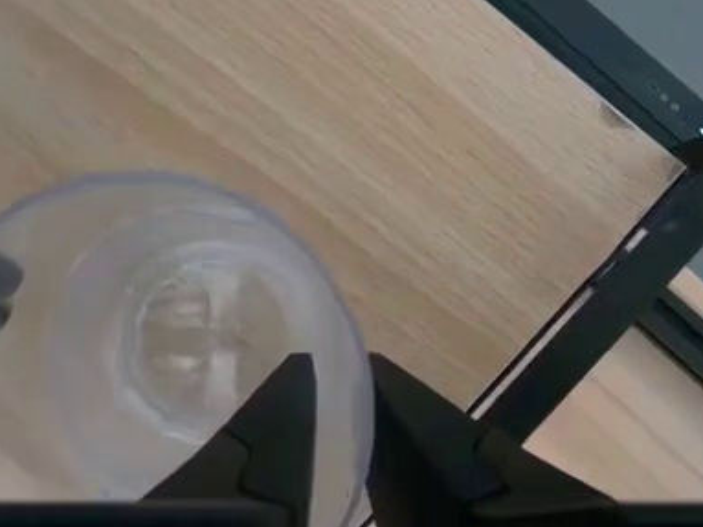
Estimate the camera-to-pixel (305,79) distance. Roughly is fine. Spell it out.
eighteen centimetres
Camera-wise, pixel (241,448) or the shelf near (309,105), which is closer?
pixel (241,448)
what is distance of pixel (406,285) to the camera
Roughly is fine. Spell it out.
seventeen centimetres
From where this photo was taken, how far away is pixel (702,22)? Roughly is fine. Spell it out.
one hundred twenty-four centimetres
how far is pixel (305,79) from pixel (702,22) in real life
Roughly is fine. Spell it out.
one hundred thirty-three centimetres
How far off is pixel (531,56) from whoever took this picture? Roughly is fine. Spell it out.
eighteen centimetres
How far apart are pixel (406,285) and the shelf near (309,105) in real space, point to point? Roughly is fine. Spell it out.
six centimetres
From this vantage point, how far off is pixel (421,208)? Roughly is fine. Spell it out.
seventeen centimetres
